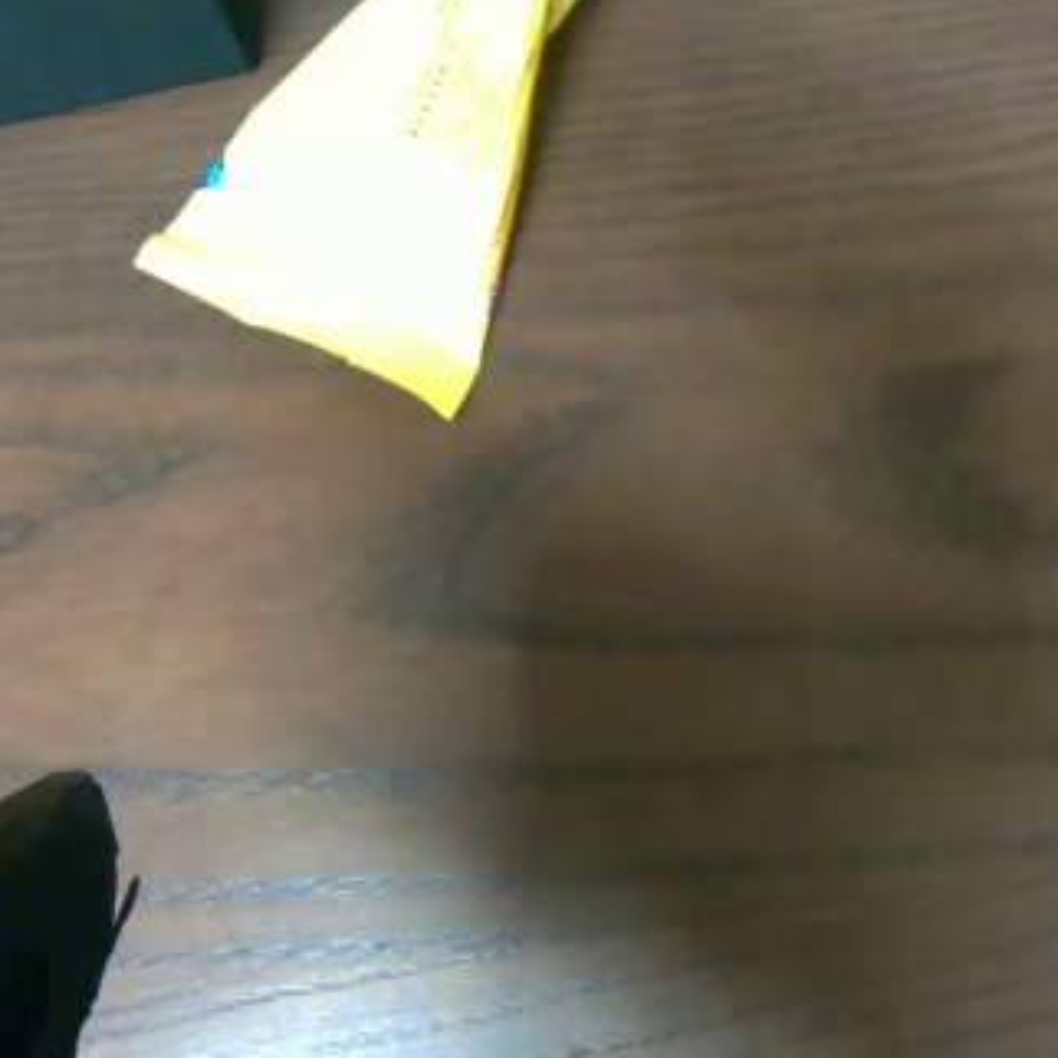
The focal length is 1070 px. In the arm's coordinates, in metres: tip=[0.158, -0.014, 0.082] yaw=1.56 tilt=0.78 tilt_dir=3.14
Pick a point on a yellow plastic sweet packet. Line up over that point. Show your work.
Yellow plastic sweet packet: at (340, 234)
Where the gripper would land: (622, 856)
Error right in the image ~ -0.054 m
Error up in the image ~ 0.110 m
Image right, in the arm's axes = (cos(yaw), sin(yaw)) = (cos(1.56), sin(1.56)) = (0.011, 1.000)
Image up, in the arm's axes = (-sin(yaw), cos(yaw)) = (-1.000, 0.011)
Move = error right * image right + error up * image up = -0.054 * (0.011, 1.000) + 0.110 * (-1.000, 0.011) = (-0.111, -0.053) m
New position = tip + move = (0.158, -0.014) + (-0.111, -0.053) = (0.047, -0.067) m
Distance to move = sqrt((-0.111)**2 + (-0.053)**2) = 0.123 m
Lined up already (within 0.02 m)? 0.123 >= 0.02, so no
